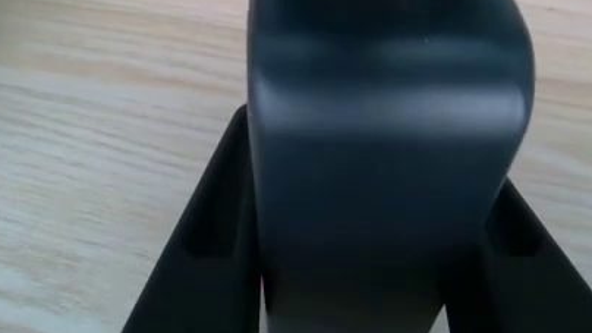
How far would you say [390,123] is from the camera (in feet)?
0.191

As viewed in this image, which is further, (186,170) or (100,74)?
(100,74)

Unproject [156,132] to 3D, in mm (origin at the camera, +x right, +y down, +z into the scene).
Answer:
(-55, -14, 192)

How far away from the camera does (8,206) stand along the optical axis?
17.0cm

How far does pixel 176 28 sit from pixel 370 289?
0.191 meters

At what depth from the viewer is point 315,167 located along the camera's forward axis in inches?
2.53

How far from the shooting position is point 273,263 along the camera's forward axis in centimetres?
8.3

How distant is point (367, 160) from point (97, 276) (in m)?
0.120

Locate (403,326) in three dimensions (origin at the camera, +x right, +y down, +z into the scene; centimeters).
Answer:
(2.2, 3.2, 9.9)

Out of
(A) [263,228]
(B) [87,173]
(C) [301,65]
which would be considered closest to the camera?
(C) [301,65]

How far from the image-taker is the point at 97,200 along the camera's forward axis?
0.172m

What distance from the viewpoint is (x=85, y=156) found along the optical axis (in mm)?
184

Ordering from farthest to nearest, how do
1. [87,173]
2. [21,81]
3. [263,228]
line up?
[21,81], [87,173], [263,228]

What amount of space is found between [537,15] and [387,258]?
221 mm

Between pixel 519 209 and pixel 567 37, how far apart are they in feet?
0.603

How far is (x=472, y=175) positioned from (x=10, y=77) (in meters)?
0.217

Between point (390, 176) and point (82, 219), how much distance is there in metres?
0.133

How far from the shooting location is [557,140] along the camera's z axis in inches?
7.47

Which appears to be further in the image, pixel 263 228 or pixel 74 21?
pixel 74 21

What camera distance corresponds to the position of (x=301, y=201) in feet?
0.229

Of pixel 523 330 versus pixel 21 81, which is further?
pixel 21 81

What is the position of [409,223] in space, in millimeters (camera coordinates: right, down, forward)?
(17, 9, 73)

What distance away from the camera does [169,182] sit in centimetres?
17.7
